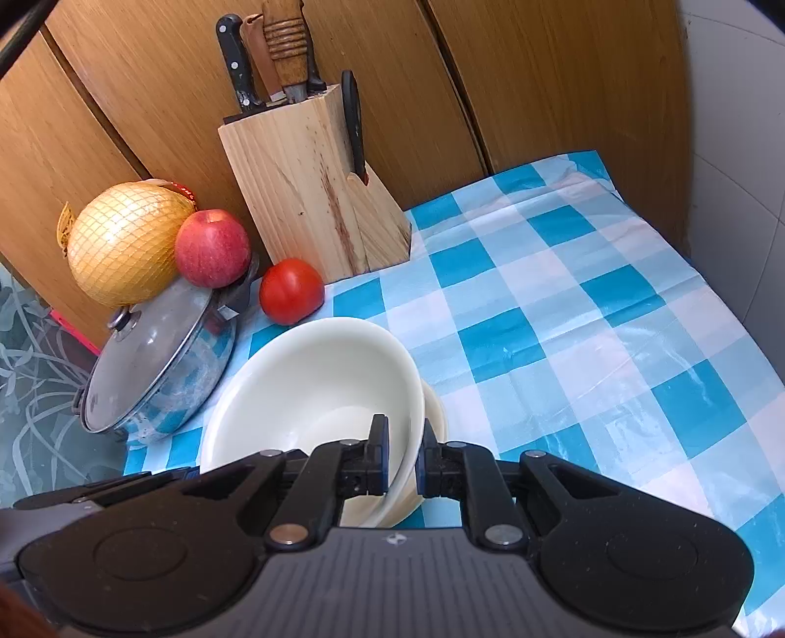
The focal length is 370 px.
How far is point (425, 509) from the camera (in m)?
0.20
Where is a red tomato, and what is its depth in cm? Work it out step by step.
Position in the image: (293, 286)
Opposite edges: (262, 308), (318, 272)
Apparent size = √((318 - 262)² + (308 - 272)²) = 67 px
Real size ≈ 7.0 cm
Depth = focal length · real size / apparent size = 370 · 7.0 / 67 = 38.7 cm
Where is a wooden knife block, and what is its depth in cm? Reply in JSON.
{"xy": [290, 156], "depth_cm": 29.8}
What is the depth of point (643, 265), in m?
0.26
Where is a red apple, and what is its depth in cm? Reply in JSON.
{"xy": [211, 244], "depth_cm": 31.0}
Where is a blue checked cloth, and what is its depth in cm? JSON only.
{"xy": [557, 326], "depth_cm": 26.0}
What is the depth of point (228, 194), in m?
0.39
